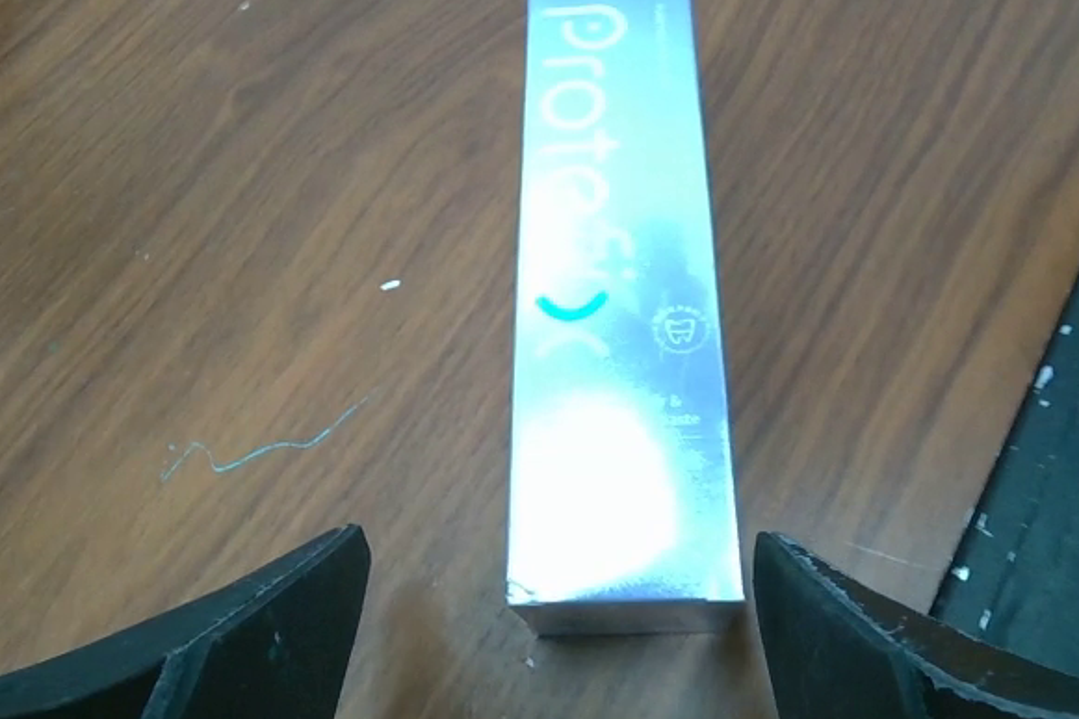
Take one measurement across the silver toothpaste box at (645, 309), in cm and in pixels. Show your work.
Physical size ~ 4.1 cm
Edge pixels: (517, 309), (717, 309)
Apparent size = 717 - 517 = 200 px
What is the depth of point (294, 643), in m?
0.113
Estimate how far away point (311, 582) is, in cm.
11.9
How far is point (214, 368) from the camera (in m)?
0.196
